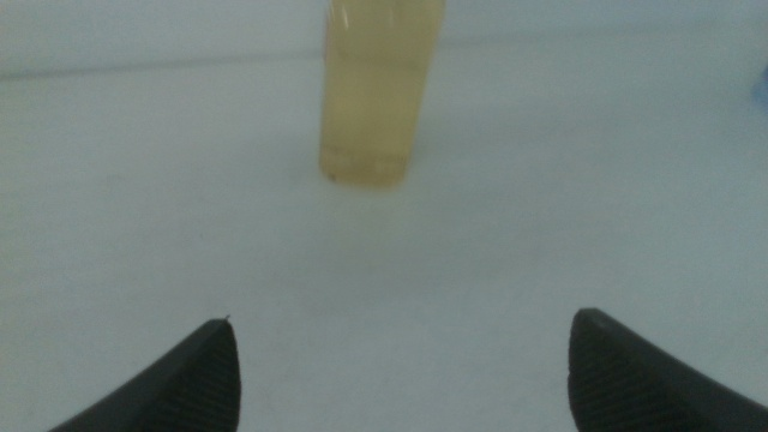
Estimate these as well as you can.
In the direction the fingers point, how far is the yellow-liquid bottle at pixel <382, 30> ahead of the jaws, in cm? 20.0 centimetres.
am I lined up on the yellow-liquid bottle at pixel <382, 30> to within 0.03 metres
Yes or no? No.
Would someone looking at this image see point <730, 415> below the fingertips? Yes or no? Yes.
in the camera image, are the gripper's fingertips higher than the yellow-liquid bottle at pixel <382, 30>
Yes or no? No.
